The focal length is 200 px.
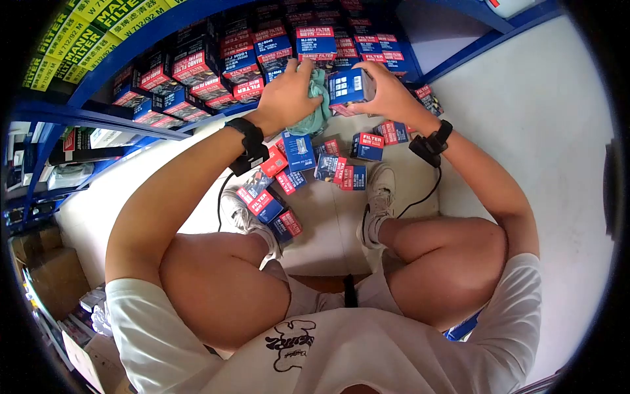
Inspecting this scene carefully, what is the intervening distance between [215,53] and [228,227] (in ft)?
1.649

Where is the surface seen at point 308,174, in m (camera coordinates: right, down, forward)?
(-0.012, -0.050, 0.683)

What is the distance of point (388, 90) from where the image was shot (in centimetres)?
29.0

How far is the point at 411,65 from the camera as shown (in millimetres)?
531

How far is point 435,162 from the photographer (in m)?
0.325

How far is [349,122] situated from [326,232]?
1.268 feet

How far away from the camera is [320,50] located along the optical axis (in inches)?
13.11

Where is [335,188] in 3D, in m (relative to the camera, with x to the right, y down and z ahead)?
(0.080, -0.003, 0.683)

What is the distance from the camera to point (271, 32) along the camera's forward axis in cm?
34.3

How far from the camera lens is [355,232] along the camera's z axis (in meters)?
0.703

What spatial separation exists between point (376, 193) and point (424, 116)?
0.366 m

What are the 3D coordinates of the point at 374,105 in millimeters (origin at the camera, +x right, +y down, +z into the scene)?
(110, -146, 320)

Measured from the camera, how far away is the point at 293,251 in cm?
69.7

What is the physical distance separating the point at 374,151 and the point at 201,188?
0.491 m

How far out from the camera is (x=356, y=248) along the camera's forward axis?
0.719m

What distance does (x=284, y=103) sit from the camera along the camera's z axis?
11.38 inches
